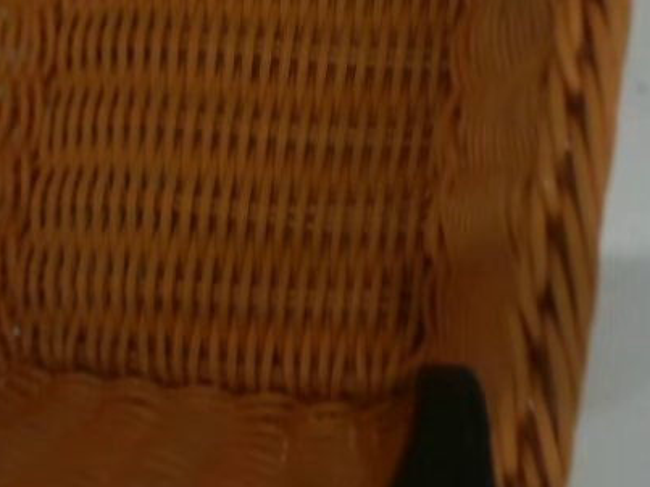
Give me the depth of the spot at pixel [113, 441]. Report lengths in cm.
25.3 centimetres
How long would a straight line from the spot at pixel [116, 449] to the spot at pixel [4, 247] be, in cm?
7.5 centimetres
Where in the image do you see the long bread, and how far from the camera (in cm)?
I can't find the long bread in this picture.
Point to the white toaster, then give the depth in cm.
I don't see the white toaster anywhere in the frame.
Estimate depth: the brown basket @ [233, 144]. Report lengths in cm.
27.9 centimetres
